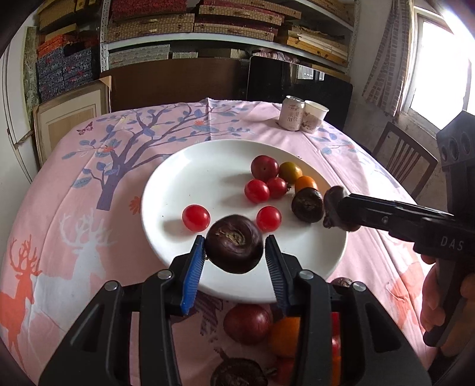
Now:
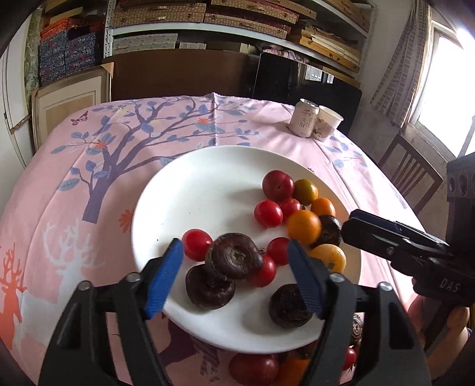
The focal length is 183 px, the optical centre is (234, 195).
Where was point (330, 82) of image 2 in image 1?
[322, 79]
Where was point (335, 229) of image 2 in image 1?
[316, 199]
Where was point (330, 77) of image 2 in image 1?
[321, 74]
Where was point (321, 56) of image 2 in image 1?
[310, 54]
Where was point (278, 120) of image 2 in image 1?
[269, 118]
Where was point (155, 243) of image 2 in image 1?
[161, 219]
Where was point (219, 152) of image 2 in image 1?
[212, 145]
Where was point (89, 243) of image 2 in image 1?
[103, 226]
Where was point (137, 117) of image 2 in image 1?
[139, 123]
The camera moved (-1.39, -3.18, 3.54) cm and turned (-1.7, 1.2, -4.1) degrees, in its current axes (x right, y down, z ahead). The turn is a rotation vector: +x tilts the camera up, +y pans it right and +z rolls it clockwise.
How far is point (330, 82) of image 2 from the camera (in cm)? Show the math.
Same point in image 1: (322, 79)
Lens distortion: too large to triangulate
Estimated depth: about 99.7 cm
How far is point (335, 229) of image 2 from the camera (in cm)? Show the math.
Same point in image 1: (316, 199)
Lens distortion: too large to triangulate
Estimated depth: about 17.9 cm
